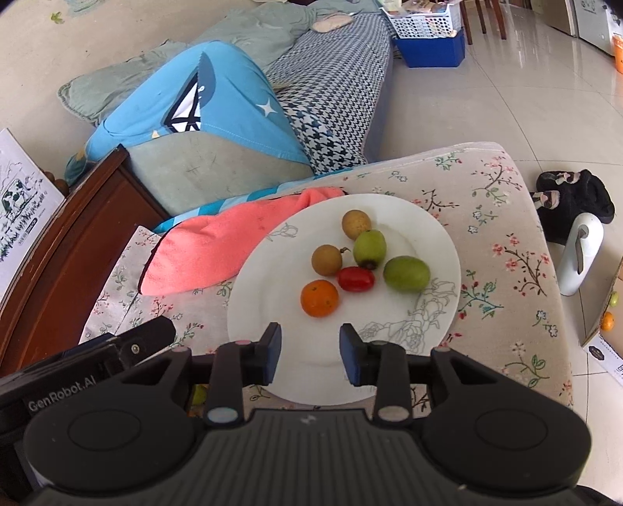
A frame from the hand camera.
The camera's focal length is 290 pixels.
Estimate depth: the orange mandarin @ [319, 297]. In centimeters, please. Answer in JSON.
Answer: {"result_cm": 22.3}
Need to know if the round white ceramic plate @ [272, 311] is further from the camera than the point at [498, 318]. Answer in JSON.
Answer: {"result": true}
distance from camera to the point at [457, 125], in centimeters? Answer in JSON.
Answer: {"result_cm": 86.1}
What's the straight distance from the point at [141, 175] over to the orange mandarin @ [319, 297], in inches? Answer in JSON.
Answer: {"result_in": 18.4}
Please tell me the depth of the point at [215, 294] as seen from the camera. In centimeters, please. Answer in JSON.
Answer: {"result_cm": 32.3}
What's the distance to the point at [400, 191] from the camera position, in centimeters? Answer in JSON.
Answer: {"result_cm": 29.9}
